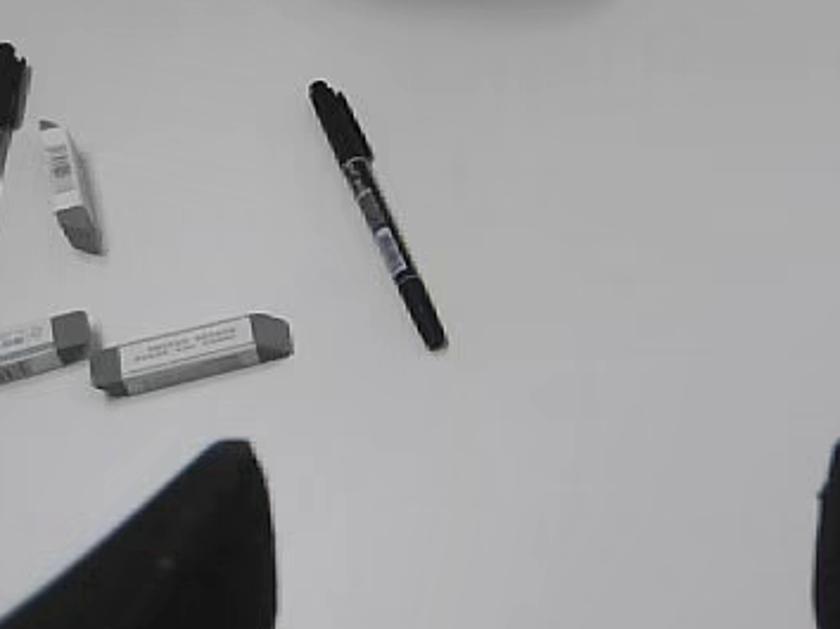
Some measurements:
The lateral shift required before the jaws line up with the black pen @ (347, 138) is 74 millimetres to the left.
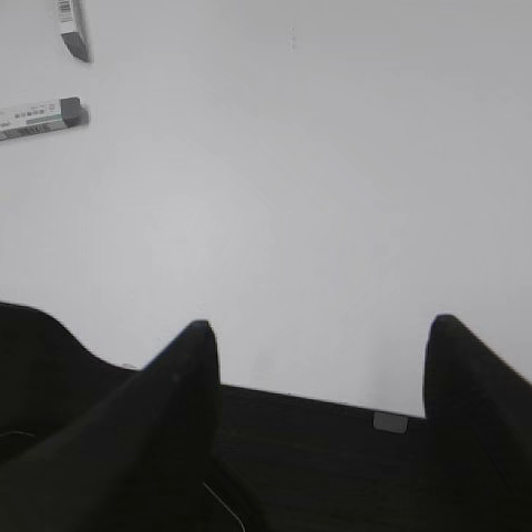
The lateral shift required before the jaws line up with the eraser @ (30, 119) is 174 millimetres to the left.
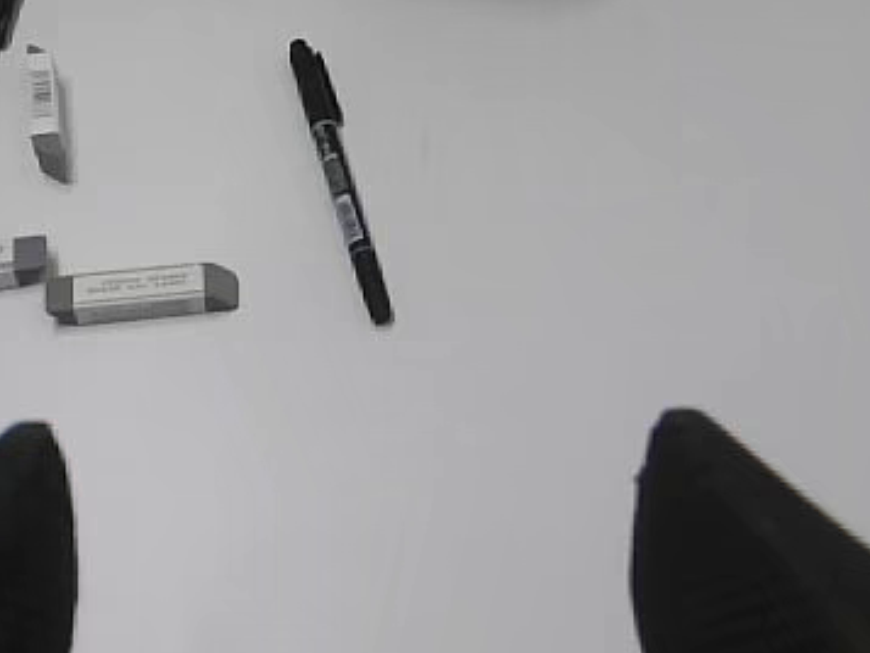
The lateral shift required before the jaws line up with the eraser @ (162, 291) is 63 millimetres to the left.
